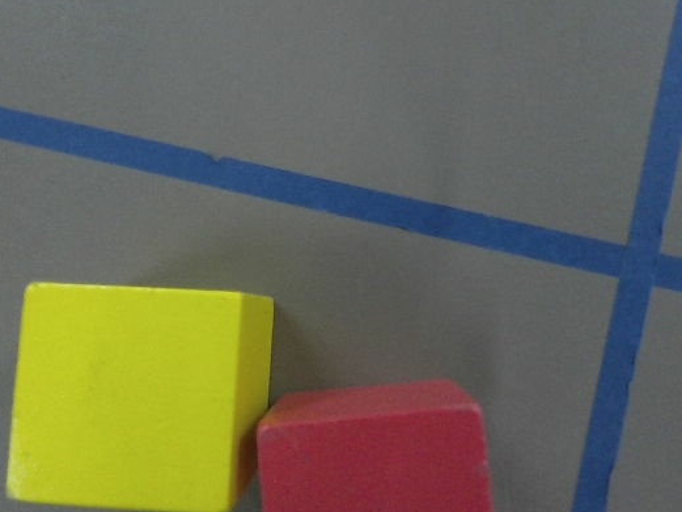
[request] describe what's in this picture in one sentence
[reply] A yellow block and a red block sit close together on a grey surface marked with crossing strips of blue tape.
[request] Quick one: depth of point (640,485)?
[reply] Close to 173 mm.
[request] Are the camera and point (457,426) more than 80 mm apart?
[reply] yes
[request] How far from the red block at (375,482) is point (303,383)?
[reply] 54 mm
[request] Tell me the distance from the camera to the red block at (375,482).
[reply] The red block at (375,482) sits about 130 mm away.
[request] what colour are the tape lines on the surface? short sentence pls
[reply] The tape lines are blue.
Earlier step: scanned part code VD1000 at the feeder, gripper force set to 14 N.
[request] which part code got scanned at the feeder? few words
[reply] Part code VD1000
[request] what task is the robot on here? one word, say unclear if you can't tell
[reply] Unclear
